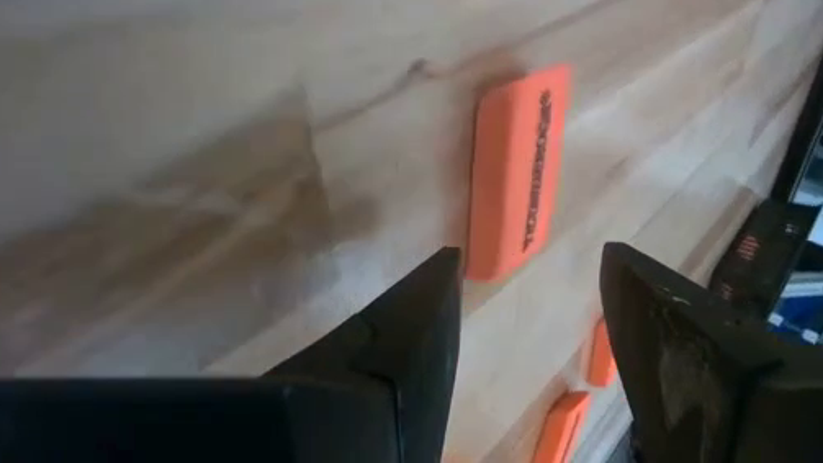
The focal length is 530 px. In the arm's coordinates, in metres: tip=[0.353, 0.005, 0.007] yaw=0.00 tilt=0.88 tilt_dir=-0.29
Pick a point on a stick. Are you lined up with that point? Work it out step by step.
Stick: pixel (519, 172)
Where the gripper would land if lowered straight down: (481, 235)
Error right in the picture ≈ 0.010 m
Error up in the picture ≈ 0.012 m
Picture right, in the arm's axes = (cos(yaw), sin(yaw)) = (cos(0.00), sin(0.00)) = (1.000, 0.000)
Picture up, in the arm's axes = (-sin(yaw), cos(yaw)) = (0.000, 1.000)
Move = error right × picture right + error up × picture up = 0.010 × (1.000, 0.000) + 0.012 × (0.000, 1.000) = (0.010, 0.012) m
Target = tip + move = (0.353, 0.005) + (0.010, 0.012) = (0.363, 0.017) m
Length of the move = √(0.010² + 0.012²) = 0.016 m
Lined up (within 0.02 m)? 0.016 < 0.02, so yes
